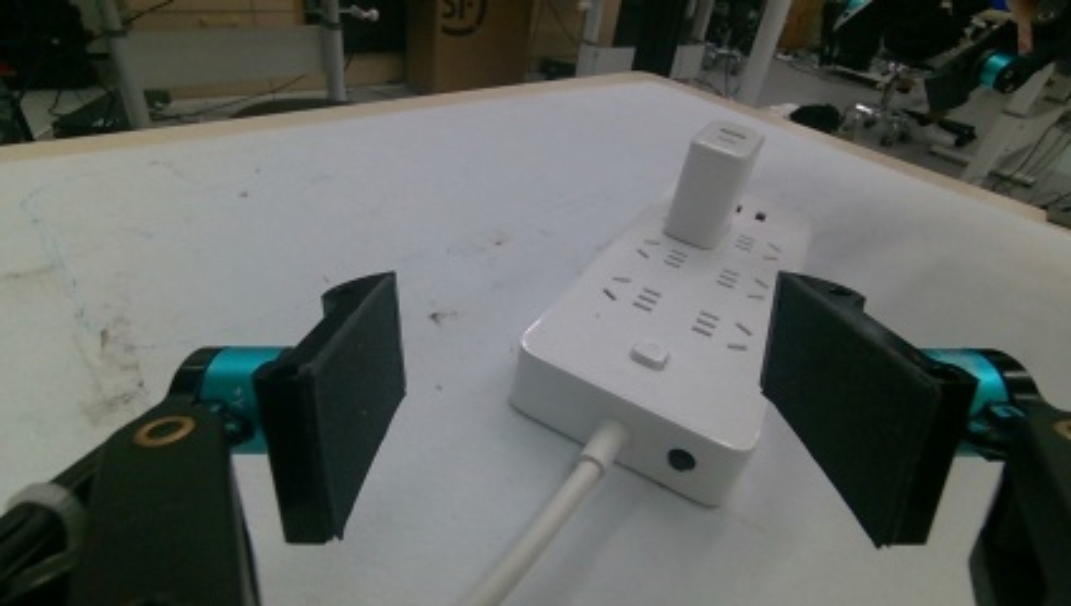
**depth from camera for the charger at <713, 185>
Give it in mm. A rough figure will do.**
Approximately 257 millimeters

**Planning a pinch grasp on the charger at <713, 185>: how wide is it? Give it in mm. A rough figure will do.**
Approximately 30 millimeters

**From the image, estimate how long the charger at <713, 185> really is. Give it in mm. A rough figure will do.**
Approximately 62 millimeters

